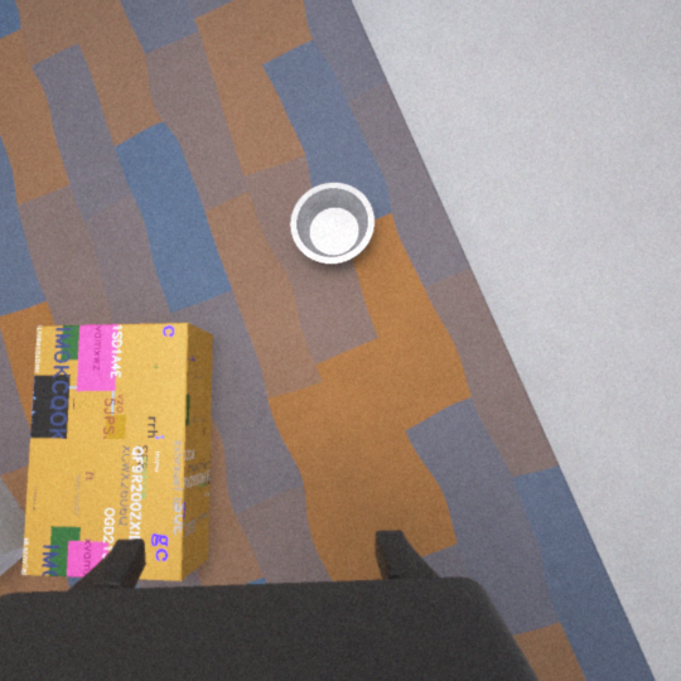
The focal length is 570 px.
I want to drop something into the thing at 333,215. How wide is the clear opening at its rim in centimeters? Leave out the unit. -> 5
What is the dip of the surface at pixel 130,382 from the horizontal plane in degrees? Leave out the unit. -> 0
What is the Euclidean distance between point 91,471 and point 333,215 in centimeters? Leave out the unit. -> 24
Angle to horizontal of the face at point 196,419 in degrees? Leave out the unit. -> 90
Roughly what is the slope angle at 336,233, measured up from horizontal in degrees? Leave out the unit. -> 0
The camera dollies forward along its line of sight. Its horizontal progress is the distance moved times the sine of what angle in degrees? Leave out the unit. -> 9
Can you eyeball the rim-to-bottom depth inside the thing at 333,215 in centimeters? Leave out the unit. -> 2
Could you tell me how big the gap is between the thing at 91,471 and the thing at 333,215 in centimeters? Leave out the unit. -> 9
